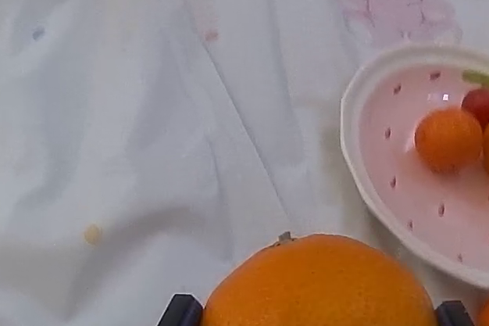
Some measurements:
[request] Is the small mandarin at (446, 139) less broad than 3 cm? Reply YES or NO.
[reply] NO
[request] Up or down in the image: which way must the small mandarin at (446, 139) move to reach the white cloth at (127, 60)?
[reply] up
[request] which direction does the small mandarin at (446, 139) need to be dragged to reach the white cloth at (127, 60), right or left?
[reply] left
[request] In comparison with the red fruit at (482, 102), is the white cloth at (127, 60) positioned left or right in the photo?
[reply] left
